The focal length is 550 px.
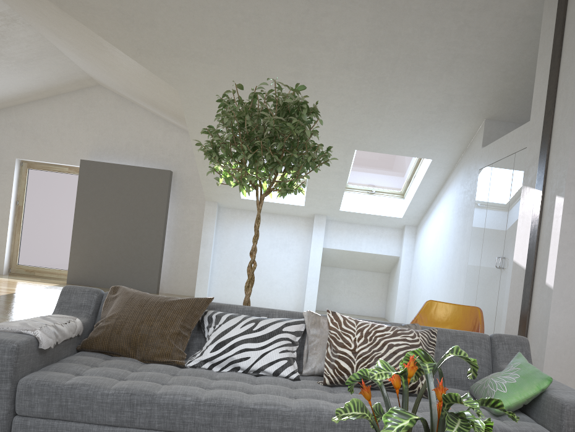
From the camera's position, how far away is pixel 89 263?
10.1 metres

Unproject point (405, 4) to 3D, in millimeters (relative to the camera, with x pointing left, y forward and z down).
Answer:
(-1091, 5188, -1939)

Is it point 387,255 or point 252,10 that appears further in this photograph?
point 387,255

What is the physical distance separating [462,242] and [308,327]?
4461 mm

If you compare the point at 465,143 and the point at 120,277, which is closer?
the point at 465,143

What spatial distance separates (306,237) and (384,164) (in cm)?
197

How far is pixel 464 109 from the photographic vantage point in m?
6.40

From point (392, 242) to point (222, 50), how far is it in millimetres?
4759

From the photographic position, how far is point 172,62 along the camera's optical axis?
6.35 metres

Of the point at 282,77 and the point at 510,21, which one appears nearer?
the point at 510,21

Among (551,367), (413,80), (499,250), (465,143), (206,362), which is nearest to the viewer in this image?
(206,362)

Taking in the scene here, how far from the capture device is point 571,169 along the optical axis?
391cm

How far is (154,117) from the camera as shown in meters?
10.5

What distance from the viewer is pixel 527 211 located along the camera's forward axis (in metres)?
4.51

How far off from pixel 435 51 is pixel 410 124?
4.11 ft

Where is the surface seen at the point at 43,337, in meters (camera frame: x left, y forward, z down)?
(0.99, 2.25, 0.49)

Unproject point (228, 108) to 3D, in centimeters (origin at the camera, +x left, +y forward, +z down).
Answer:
(33, 315, -59)

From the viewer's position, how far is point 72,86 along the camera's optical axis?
10.4 meters

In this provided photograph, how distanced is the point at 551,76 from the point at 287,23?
2.54 m

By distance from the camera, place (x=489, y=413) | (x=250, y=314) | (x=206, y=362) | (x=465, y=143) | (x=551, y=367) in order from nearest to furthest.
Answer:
1. (x=489, y=413)
2. (x=206, y=362)
3. (x=250, y=314)
4. (x=551, y=367)
5. (x=465, y=143)

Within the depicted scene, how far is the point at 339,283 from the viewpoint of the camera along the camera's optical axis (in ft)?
33.7

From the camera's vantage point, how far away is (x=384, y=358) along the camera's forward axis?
96.0 inches

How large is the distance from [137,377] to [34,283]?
316 inches
